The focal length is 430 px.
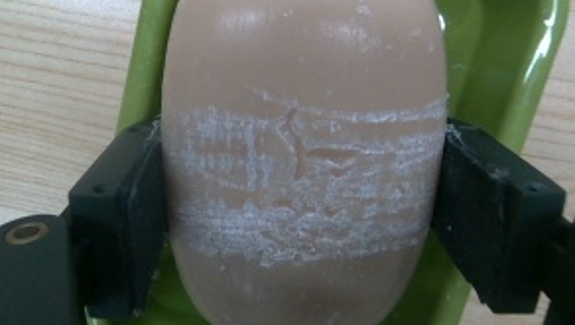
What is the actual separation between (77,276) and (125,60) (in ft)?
0.253

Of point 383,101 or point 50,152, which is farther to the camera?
point 50,152

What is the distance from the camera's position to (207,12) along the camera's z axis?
72 millimetres

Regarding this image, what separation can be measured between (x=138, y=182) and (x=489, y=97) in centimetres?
8.3

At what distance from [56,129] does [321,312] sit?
0.313ft

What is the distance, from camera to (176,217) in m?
0.086

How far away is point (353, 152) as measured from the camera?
7.6 centimetres

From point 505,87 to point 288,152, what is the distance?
5.8 centimetres

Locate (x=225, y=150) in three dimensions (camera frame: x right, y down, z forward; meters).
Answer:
(-0.011, -0.002, 0.076)

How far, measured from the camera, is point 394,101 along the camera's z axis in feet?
0.246

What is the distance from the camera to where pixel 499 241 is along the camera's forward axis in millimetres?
74

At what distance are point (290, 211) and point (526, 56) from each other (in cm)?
6.4

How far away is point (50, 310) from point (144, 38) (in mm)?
52

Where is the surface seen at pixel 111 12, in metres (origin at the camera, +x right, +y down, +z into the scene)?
(-0.051, -0.043, 0.119)

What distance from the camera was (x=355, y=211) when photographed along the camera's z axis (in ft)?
0.262

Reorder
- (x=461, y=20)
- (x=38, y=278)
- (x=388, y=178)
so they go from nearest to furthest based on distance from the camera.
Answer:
1. (x=38, y=278)
2. (x=388, y=178)
3. (x=461, y=20)

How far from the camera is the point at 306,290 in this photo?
85mm

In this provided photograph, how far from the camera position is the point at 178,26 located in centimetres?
7.9

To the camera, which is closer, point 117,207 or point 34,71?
point 117,207

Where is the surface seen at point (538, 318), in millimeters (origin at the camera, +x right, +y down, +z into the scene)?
(84, 52, 149)

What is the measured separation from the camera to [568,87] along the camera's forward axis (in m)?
0.133

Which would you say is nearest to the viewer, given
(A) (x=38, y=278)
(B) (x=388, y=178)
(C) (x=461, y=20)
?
(A) (x=38, y=278)

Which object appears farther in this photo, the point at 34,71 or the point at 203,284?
the point at 34,71
